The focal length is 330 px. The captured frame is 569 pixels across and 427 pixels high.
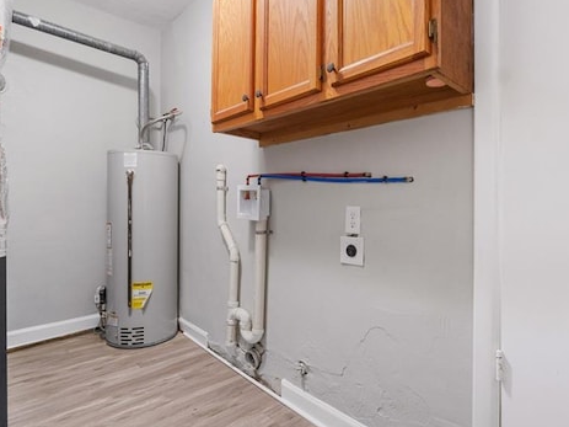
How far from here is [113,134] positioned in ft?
9.76

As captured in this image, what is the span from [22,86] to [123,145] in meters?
0.76

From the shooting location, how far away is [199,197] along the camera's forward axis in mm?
2636

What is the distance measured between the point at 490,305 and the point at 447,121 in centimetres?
67

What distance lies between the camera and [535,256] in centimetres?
101

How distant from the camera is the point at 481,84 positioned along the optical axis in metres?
1.07

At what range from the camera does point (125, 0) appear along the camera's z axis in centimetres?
270

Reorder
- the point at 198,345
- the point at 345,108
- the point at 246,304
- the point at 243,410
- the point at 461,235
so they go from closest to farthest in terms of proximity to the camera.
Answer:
the point at 461,235 < the point at 345,108 < the point at 243,410 < the point at 246,304 < the point at 198,345

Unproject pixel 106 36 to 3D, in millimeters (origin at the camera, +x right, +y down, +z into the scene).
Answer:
(-1497, -1506, 2898)

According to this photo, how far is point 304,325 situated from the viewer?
1763mm

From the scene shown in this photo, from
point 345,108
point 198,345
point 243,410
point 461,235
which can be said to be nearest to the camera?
point 461,235

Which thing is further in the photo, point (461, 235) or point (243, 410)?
point (243, 410)

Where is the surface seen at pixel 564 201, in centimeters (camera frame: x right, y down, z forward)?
(86, -4, 94)

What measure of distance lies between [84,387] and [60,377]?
233 mm

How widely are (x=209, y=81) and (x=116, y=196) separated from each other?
1.12 metres

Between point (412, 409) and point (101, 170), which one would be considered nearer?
point (412, 409)

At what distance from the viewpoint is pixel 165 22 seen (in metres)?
3.03

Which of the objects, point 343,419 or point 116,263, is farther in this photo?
point 116,263

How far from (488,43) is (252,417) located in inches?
75.8

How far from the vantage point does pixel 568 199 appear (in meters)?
0.94

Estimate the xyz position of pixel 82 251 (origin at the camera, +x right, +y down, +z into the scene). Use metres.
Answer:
(-1.65, 0.31, 2.88)

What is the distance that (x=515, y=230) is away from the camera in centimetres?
105

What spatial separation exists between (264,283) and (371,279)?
772 mm
